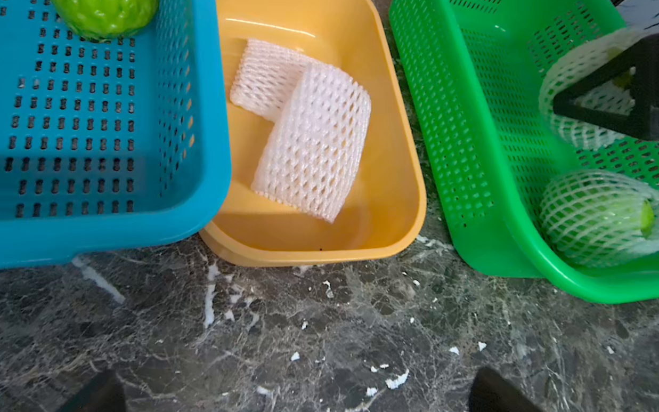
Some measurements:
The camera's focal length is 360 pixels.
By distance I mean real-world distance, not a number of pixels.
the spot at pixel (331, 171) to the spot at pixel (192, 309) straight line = 5.0 inches
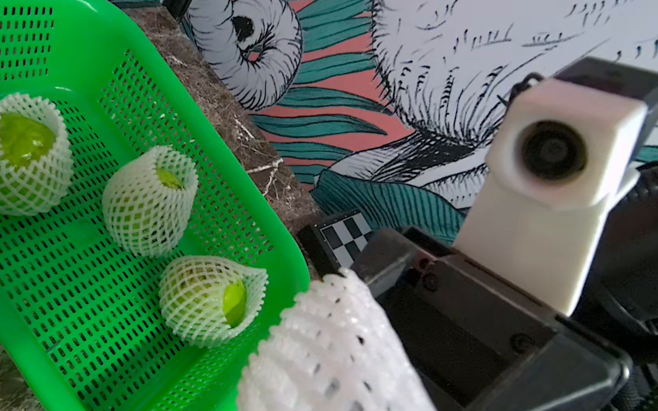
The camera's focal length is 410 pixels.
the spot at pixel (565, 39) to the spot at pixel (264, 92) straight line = 15.8 inches
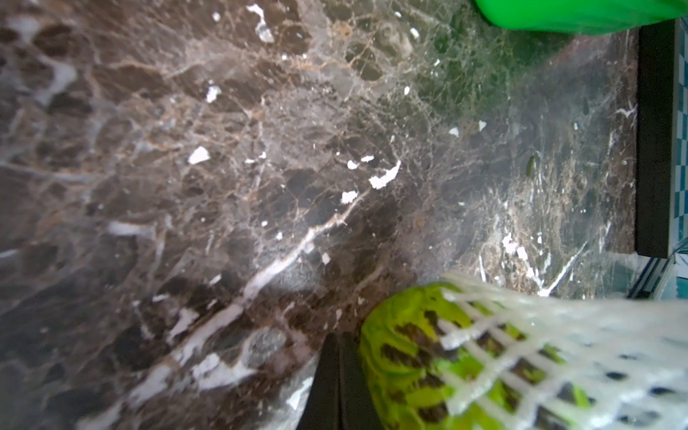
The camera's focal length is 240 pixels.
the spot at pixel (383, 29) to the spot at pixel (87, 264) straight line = 5.5 inches
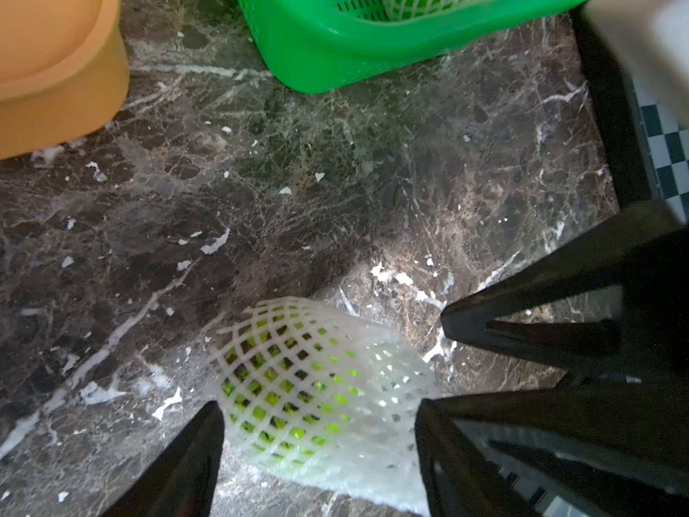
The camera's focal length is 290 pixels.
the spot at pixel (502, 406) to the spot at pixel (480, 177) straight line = 8.9 inches
